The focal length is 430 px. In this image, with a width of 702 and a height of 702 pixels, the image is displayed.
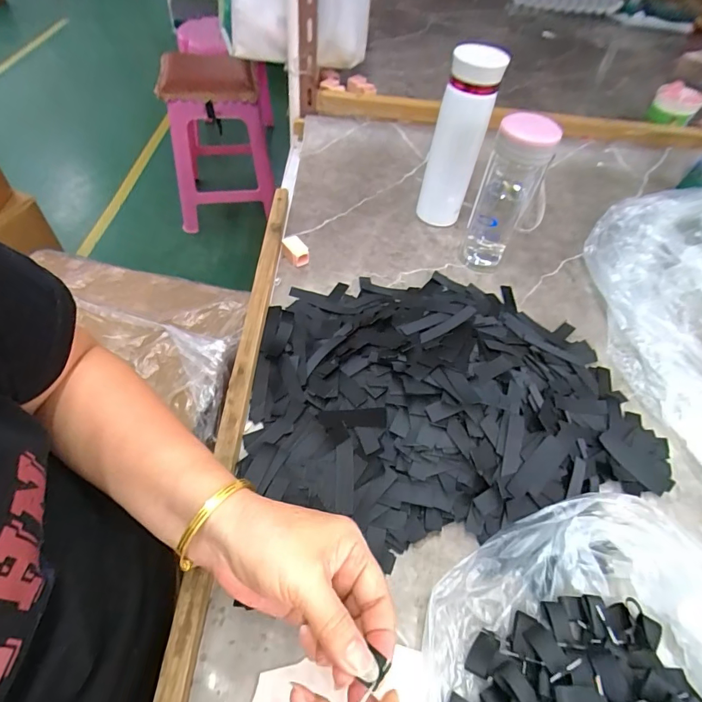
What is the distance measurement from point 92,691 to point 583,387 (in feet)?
1.633

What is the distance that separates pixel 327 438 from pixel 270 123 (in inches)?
78.70

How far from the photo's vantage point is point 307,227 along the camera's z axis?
61.4 cm

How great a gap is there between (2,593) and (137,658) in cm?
15.3

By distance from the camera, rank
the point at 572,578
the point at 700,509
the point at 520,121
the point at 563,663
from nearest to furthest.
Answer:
the point at 563,663
the point at 572,578
the point at 700,509
the point at 520,121

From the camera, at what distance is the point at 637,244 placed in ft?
2.019

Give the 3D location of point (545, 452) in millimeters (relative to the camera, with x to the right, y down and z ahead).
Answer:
(171, 89, 375)

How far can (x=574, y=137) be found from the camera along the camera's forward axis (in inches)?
31.71

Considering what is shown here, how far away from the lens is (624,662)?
295 millimetres

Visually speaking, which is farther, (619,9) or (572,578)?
(619,9)

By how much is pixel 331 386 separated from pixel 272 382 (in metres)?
0.070

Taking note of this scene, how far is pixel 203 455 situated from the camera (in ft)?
0.923

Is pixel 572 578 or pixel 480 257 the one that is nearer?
pixel 572 578

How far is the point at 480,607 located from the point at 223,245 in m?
1.515

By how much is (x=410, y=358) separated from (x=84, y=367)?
263mm

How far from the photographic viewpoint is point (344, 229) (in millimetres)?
626

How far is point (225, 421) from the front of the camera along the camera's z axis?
39.4 cm

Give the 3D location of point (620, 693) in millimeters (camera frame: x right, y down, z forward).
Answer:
(178, 227, 282)

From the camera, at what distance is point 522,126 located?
18.44 inches

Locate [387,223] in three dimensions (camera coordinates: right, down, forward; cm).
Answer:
(5.6, -19.4, 64.9)

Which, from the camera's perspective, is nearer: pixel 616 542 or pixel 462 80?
pixel 616 542

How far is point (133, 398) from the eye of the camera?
30.7 cm

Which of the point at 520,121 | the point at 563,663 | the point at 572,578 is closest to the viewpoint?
the point at 563,663
